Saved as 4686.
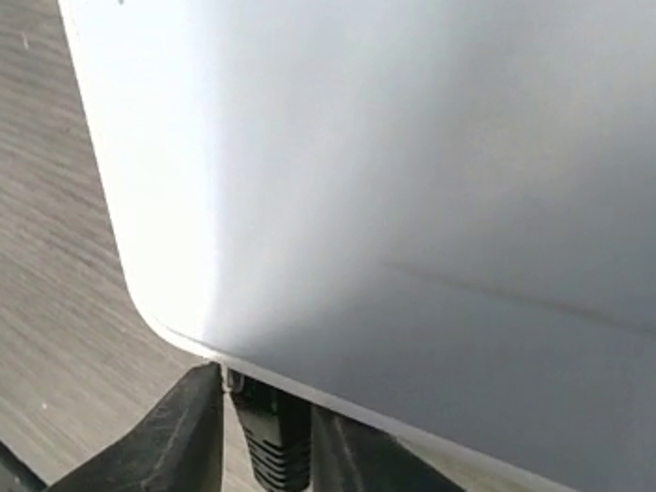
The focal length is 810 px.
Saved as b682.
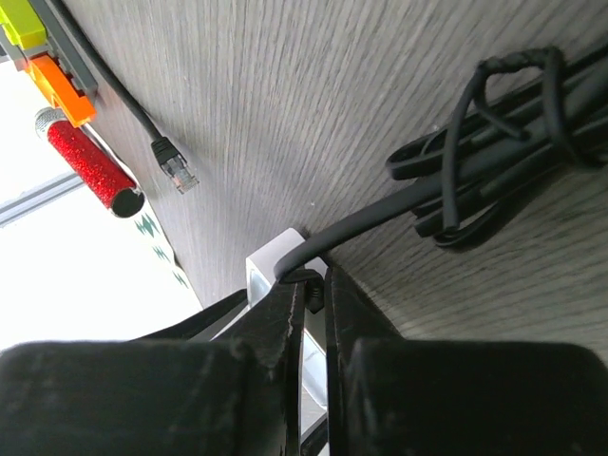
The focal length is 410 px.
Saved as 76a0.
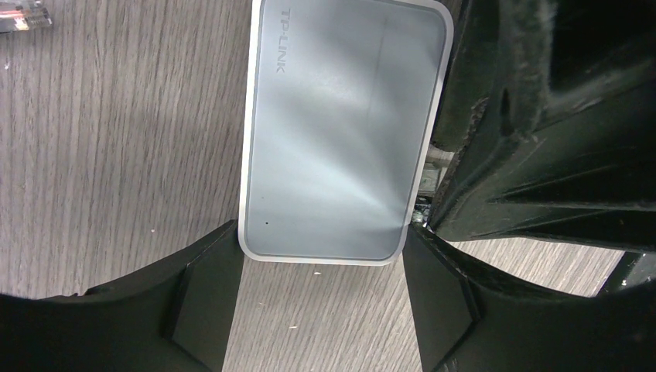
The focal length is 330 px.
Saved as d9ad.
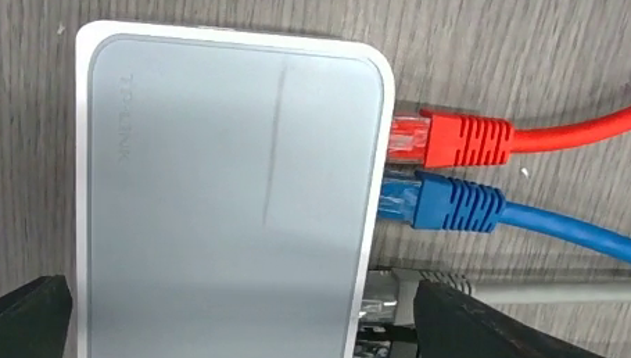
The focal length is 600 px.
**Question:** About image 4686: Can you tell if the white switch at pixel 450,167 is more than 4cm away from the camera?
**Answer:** yes

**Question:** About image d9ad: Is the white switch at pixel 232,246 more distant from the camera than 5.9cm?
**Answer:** yes

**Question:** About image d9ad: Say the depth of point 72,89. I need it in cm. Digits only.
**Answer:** 14.5

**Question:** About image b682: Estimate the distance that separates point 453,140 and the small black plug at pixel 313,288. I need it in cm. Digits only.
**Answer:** 6.6

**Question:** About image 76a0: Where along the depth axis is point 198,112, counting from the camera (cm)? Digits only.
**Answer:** 13.4

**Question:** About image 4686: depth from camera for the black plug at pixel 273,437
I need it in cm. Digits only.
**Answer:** 13.7

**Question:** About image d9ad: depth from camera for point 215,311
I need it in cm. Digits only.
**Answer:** 14.3

